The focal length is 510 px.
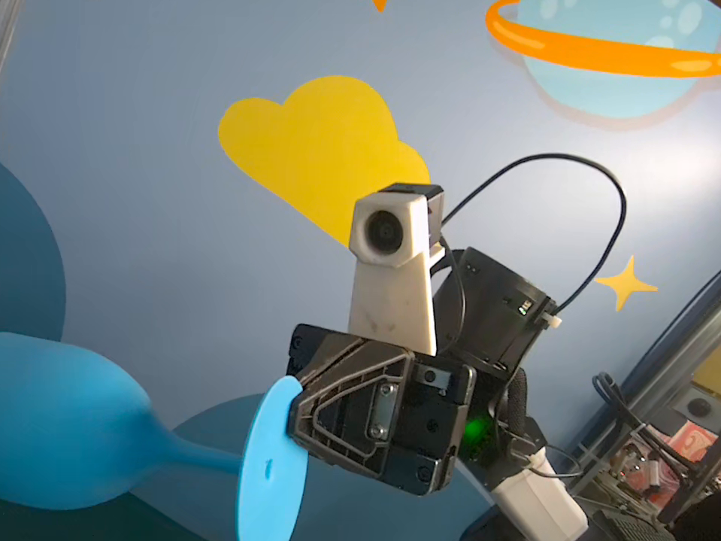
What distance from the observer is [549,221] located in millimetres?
777

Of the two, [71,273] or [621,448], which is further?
[621,448]

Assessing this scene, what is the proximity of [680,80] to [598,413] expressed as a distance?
0.41m

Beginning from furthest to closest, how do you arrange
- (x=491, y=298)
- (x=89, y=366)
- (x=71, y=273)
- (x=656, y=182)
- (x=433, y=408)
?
(x=656, y=182) > (x=71, y=273) > (x=491, y=298) > (x=433, y=408) > (x=89, y=366)

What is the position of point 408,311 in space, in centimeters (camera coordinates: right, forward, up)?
(2.3, 28.5, -2.3)

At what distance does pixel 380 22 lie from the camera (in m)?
0.72

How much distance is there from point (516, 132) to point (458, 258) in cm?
44.3

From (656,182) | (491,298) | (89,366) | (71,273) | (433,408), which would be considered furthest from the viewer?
(656,182)

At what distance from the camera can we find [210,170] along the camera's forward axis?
2.371 ft

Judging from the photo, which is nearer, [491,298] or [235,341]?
[491,298]

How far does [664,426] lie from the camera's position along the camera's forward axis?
0.79 meters

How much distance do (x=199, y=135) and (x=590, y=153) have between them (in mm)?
513

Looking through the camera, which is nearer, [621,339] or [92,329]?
[92,329]

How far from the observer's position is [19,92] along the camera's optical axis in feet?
2.24

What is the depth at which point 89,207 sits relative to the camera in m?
0.71

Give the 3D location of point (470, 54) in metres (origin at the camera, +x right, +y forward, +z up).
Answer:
(0.123, 0.740, 0.244)

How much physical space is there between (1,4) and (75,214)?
26.6cm

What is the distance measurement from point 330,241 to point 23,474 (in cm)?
57.9

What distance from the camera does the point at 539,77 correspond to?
0.75 meters

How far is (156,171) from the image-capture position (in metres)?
0.72

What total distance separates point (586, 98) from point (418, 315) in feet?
1.88

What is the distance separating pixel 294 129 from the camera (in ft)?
2.39

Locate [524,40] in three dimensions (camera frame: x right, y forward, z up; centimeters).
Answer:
(18.5, 74.4, 25.5)
